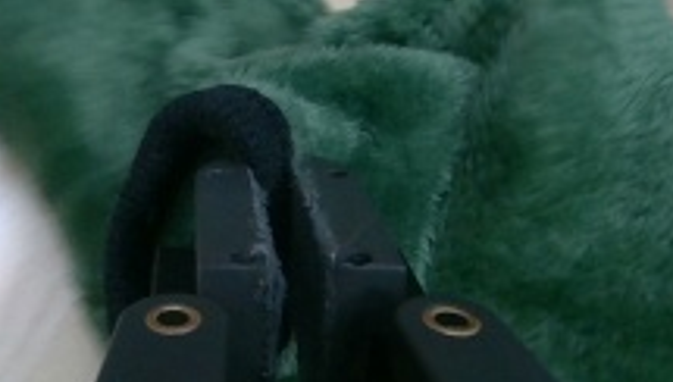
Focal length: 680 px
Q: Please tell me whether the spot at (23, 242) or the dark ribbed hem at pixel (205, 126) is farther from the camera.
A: the spot at (23, 242)
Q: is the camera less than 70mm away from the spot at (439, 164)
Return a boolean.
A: false
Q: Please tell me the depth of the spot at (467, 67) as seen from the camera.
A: 123mm
